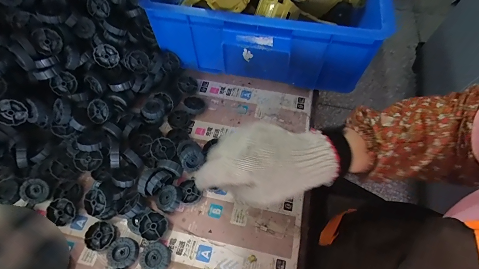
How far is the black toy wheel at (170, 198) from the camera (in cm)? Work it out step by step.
Endpoints: (169, 184), (169, 213)
True size ≈ 4.2 cm
Size in pixels = 213 - 184 = 29 px
Focal length ≈ 250 px
Depth = focal length × true size / size in pixels = 250 × 4.2 / 29 = 36.2 cm
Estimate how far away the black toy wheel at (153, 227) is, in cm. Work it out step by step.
Endpoints: (139, 224), (168, 224)
True size ≈ 4.1 cm
Size in pixels = 168 - 139 = 29 px
Depth = focal length × true size / size in pixels = 250 × 4.1 / 29 = 35.3 cm
